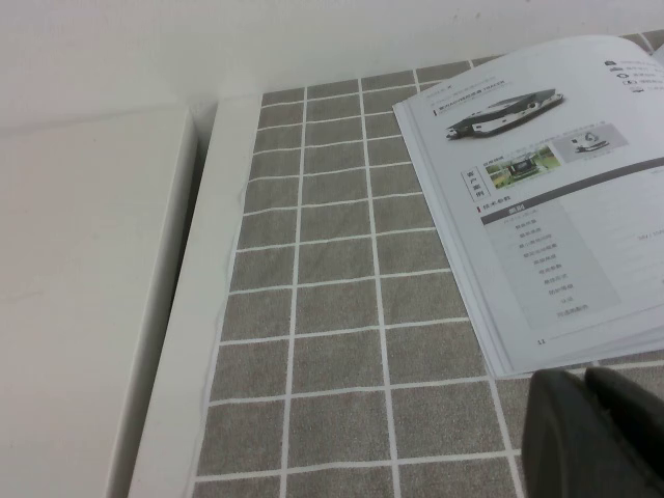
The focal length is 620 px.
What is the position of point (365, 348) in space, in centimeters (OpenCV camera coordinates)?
(2.0, 4.8, 33.4)

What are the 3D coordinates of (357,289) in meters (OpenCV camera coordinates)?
(0.017, 0.019, 0.367)

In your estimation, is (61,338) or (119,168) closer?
(61,338)

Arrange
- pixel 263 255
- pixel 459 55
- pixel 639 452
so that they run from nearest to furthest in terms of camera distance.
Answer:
pixel 639 452 → pixel 263 255 → pixel 459 55

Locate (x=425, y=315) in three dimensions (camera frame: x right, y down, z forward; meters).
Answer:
(0.054, 0.032, 0.344)

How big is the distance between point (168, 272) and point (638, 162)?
1.015ft

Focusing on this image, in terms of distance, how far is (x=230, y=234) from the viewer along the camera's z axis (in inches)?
16.76

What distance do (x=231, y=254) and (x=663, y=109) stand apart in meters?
0.299

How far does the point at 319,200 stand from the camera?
439 mm

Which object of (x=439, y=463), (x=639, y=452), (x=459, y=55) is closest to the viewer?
(x=639, y=452)

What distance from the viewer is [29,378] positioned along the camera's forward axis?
1.176ft

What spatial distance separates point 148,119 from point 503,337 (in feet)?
1.302

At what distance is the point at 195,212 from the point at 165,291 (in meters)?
0.067

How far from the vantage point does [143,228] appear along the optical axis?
0.451m

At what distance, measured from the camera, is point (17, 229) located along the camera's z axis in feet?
1.559

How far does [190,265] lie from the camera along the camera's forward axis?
410 mm

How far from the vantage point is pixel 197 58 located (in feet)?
1.801

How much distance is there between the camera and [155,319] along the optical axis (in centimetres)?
39.1

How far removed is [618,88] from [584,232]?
142 millimetres

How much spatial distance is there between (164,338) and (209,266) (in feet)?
0.176

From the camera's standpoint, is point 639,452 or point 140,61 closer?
point 639,452

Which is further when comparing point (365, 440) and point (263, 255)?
point (263, 255)

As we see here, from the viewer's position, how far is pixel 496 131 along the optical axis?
447mm
